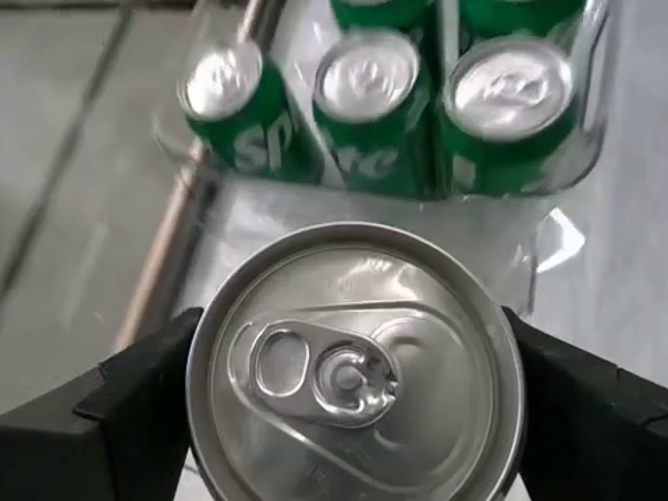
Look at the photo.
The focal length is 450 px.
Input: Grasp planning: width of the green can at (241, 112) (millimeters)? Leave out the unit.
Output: 58
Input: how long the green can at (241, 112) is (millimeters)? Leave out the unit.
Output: 84
